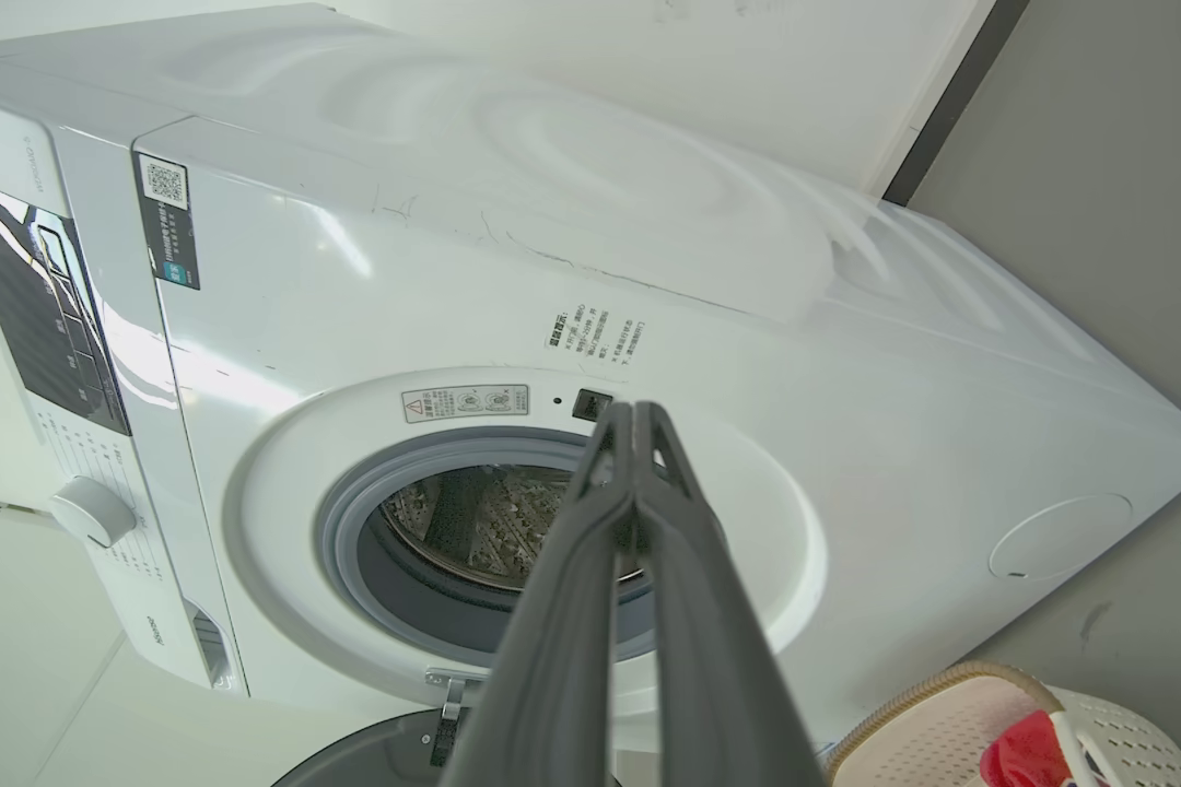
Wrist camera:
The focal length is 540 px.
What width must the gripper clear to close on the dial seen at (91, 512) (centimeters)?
5.4 cm

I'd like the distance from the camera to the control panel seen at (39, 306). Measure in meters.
0.292 m

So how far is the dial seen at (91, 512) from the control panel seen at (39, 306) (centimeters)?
16.6 cm

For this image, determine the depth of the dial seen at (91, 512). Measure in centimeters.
37.2 cm

